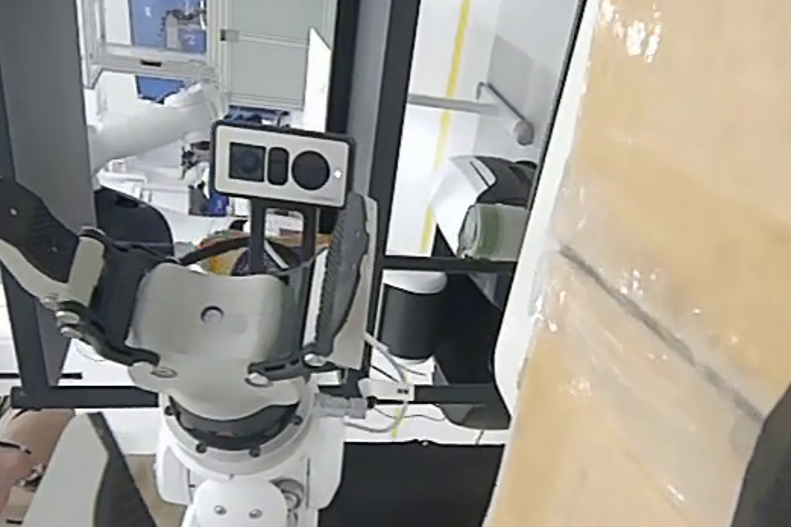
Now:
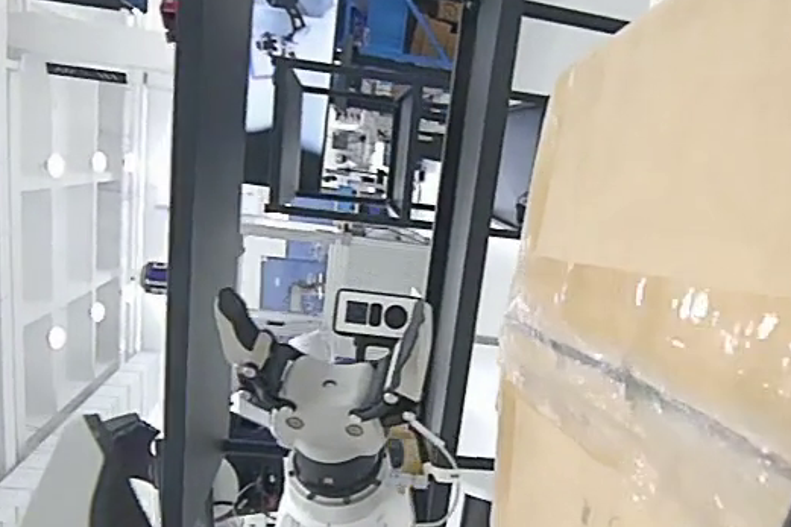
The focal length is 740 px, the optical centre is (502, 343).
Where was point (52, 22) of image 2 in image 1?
out of view
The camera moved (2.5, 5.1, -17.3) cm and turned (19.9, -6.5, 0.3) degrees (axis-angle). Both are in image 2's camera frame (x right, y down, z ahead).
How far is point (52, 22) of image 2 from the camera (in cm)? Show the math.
Match in image 1: out of view, so can't triangulate
Depth by eye ≈ 413.5 cm
